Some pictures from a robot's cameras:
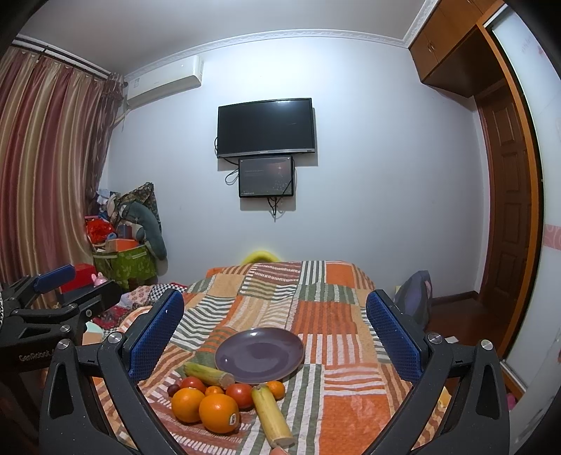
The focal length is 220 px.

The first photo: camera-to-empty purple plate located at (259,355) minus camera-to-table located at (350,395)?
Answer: ~0.15 m
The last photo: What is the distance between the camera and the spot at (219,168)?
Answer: ~1.59 m
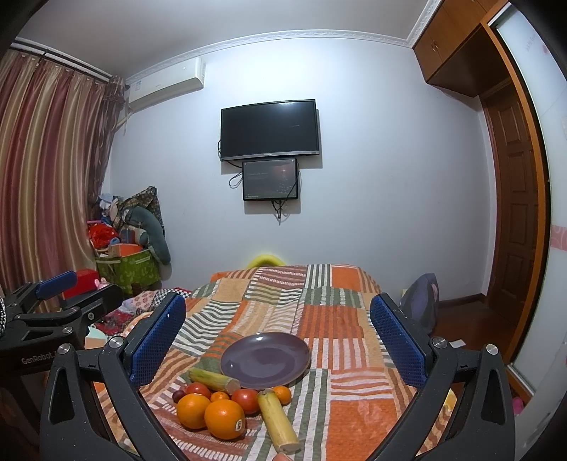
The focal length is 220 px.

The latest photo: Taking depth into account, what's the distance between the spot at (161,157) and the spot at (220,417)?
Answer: ~1.95 m
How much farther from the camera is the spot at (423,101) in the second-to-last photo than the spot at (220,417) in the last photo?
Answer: 1.06 m
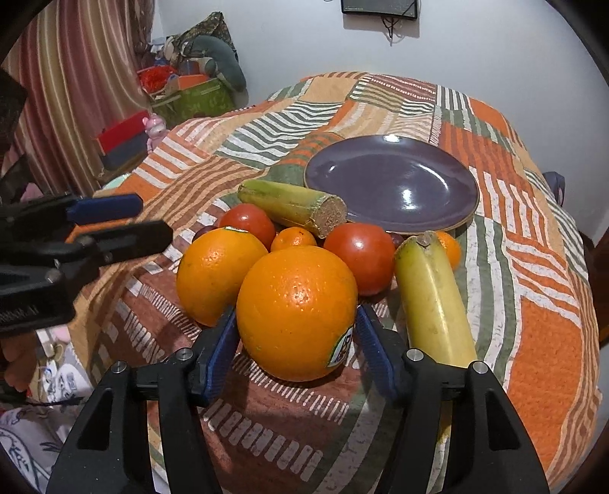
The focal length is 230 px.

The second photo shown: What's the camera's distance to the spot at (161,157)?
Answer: ~1.65 m
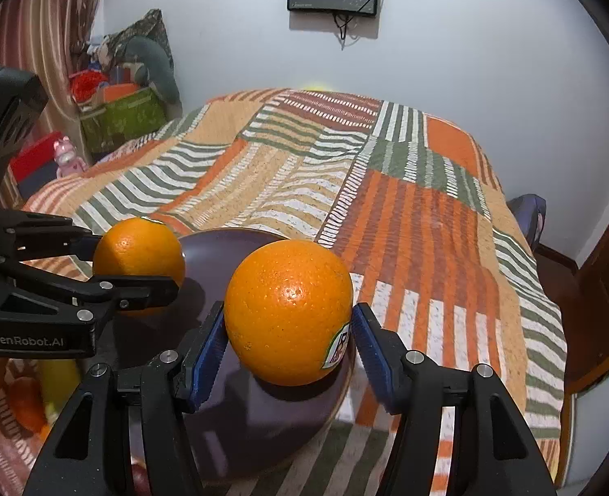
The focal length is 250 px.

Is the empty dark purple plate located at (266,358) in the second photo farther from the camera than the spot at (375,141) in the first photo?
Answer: no
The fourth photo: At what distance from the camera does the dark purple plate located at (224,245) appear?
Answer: ~0.20 m
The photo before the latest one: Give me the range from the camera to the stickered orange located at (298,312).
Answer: ~0.09 m
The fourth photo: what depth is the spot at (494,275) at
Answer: ~0.21 m
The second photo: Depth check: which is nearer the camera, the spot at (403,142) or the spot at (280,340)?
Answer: the spot at (280,340)
